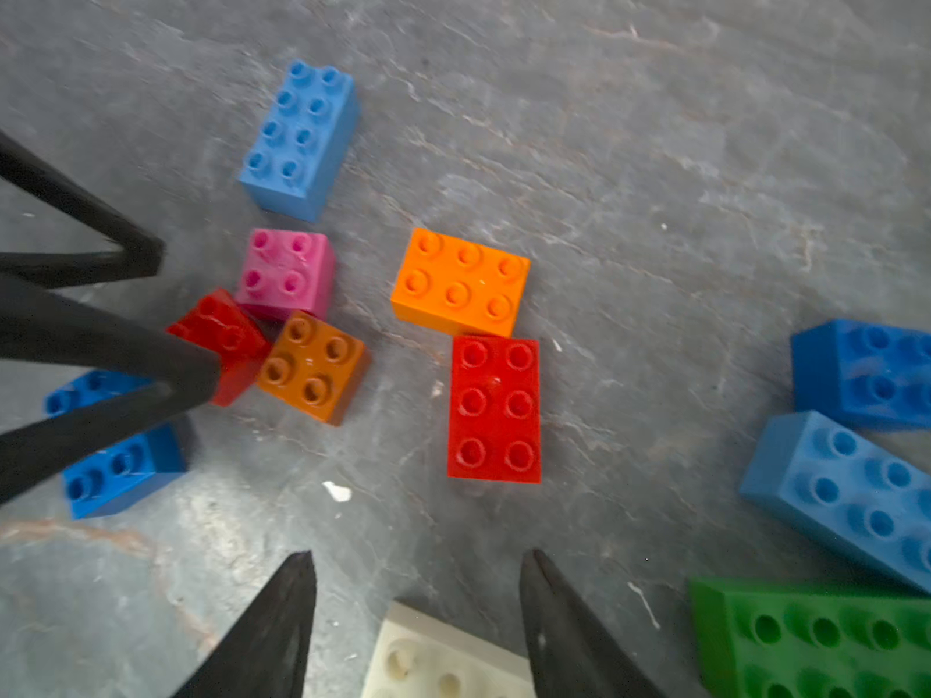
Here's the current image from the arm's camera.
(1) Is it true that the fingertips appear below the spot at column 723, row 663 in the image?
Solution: No.
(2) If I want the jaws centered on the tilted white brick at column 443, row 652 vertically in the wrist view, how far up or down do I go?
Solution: 5 centimeters down.
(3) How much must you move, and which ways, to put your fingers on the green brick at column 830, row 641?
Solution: 12 centimeters to the right, 4 centimeters down, 0 centimeters forward.
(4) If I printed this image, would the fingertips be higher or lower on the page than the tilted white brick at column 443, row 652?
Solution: Higher.
